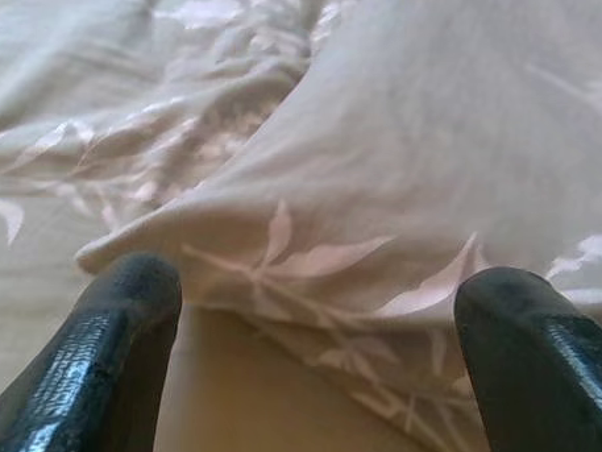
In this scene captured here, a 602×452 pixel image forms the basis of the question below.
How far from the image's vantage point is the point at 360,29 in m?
0.340

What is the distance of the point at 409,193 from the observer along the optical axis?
0.781 feet

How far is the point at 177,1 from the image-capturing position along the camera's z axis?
463 millimetres

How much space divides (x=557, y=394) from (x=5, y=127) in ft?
1.189

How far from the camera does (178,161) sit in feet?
1.150

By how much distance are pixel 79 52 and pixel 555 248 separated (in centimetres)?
35.0

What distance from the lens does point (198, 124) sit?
0.372 m

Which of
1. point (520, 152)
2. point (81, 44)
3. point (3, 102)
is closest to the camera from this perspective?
point (520, 152)

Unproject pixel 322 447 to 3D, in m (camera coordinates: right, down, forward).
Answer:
(0.011, 0.112, 0.260)

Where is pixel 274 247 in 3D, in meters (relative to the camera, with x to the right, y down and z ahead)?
(-0.011, 0.009, 0.222)

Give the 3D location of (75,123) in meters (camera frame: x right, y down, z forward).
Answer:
(-0.151, -0.068, 0.353)

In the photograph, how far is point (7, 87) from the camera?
1.180 ft

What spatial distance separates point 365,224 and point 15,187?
0.221m

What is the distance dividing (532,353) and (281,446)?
0.687ft

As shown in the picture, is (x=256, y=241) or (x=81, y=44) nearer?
(x=256, y=241)

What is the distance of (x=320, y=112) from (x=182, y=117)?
5.62 inches

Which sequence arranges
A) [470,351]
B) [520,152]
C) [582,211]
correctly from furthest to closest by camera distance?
[520,152], [582,211], [470,351]

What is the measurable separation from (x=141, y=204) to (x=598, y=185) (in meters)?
0.251

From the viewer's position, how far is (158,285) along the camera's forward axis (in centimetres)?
8.7

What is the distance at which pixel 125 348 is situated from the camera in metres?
0.066

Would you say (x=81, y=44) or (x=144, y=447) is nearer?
(x=144, y=447)

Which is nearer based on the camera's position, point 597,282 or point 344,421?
point 597,282

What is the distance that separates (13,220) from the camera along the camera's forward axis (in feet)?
0.997
